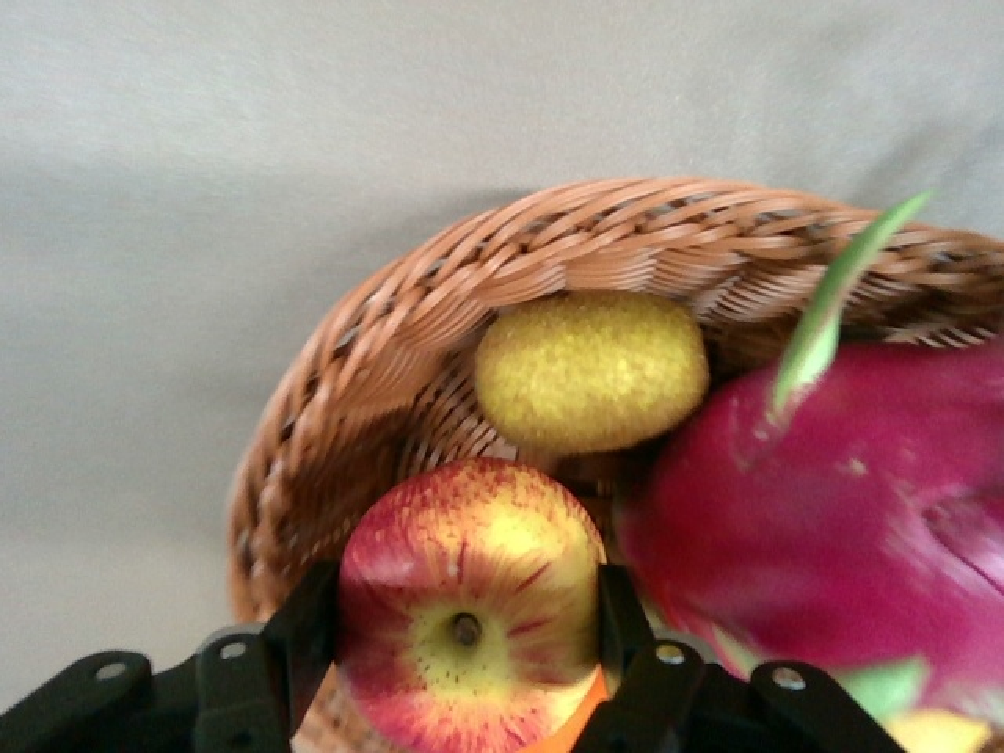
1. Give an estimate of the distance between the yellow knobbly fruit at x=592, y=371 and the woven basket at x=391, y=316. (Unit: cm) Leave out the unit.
5.3
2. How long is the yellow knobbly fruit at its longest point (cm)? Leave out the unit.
6.3
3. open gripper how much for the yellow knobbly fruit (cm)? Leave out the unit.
4.4
